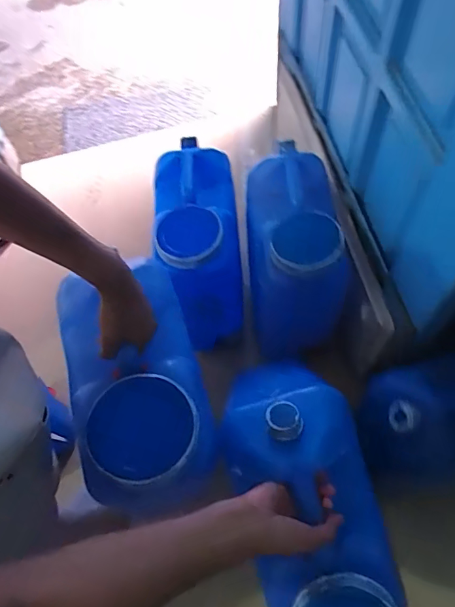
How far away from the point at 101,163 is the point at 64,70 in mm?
616

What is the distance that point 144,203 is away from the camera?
1327 millimetres

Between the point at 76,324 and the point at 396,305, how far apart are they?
1.755 feet

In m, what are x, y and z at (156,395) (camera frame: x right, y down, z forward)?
(-0.080, 0.103, 0.510)

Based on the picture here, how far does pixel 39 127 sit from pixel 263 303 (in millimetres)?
1156

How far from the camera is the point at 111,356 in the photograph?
54.9 cm

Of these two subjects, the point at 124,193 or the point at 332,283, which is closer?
the point at 332,283

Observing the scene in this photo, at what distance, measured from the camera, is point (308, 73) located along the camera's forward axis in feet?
3.30

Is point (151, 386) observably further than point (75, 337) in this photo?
No

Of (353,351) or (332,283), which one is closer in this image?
(332,283)

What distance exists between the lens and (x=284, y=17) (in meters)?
1.03

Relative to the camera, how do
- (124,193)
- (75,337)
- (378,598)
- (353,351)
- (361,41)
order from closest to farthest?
(378,598) < (75,337) < (361,41) < (353,351) < (124,193)

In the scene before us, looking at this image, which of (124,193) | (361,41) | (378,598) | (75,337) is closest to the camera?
(378,598)

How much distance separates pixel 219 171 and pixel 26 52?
1.51 m

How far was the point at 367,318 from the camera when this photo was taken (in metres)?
0.94

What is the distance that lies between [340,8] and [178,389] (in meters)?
0.68

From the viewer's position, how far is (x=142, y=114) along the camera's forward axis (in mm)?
1669

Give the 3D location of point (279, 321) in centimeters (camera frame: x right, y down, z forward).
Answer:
(11.4, 4.0, 100.0)

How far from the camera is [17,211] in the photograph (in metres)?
0.43

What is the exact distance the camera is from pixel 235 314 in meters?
1.03

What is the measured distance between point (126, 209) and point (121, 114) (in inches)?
20.79

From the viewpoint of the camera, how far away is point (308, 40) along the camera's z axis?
3.102ft

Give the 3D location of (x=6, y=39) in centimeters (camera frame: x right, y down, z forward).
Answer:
(-91.5, -109.1, 187.9)
